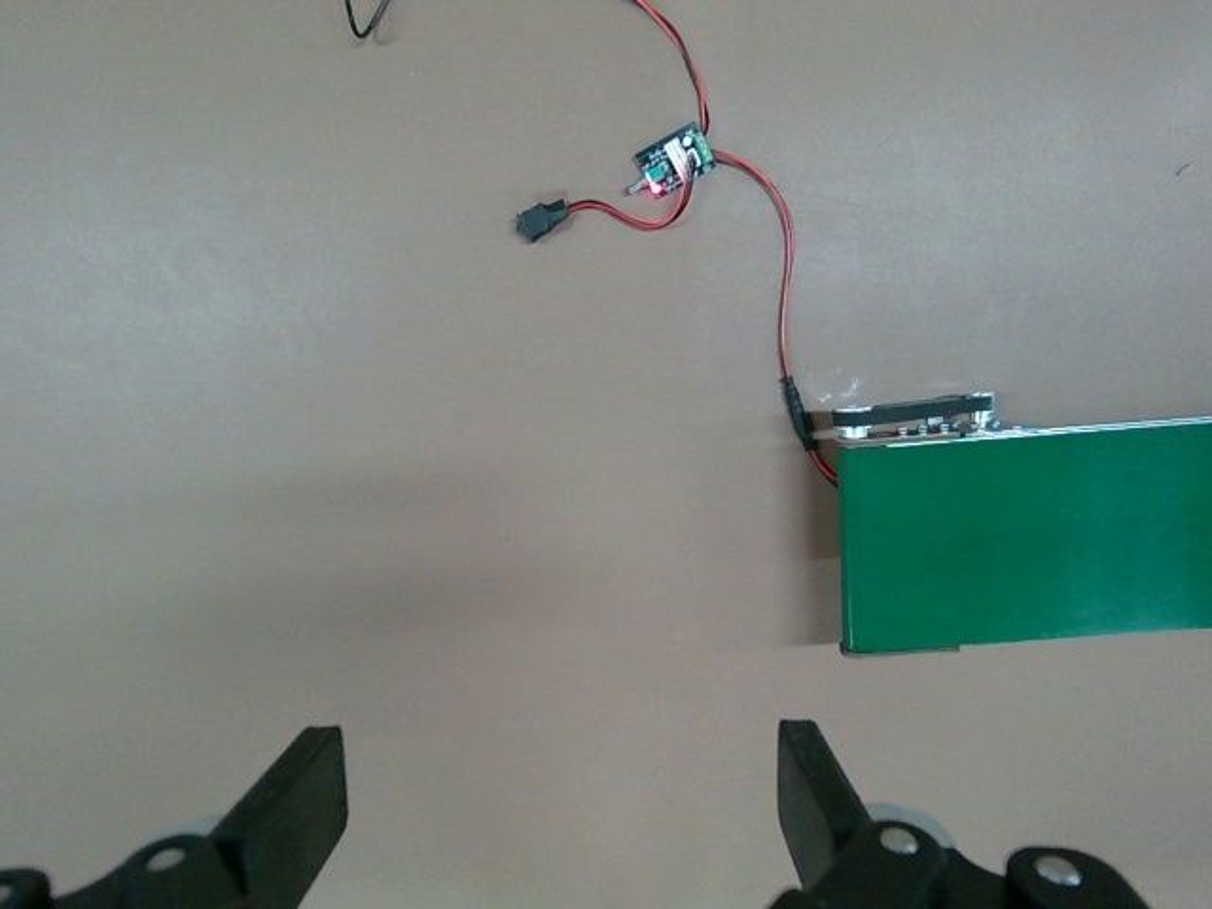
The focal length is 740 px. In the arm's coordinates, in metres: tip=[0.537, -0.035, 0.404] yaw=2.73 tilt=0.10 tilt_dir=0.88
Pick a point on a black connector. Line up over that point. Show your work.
Black connector: pixel (536, 222)
Spot straight below the gripper: (613, 446)
Error right in the picture ≈ -0.053 m
Error up in the picture ≈ 0.167 m
Picture right, in the arm's axes = (cos(yaw), sin(yaw)) = (cos(2.73), sin(2.73)) = (-0.916, 0.400)
Picture up, in the arm's axes = (-sin(yaw), cos(yaw)) = (-0.400, -0.916)
Move = error right × picture right + error up × picture up = -0.053 × (-0.916, 0.400) + 0.167 × (-0.400, -0.916) = (-0.018, -0.174) m
Target = tip + move = (0.537, -0.035) + (-0.018, -0.174) = (0.519, -0.209) m
Distance to move = √((-0.018)² + (-0.174)²) = 0.175 m
Lined up already (within 0.02 m)? 0.175 ≥ 0.02, so no
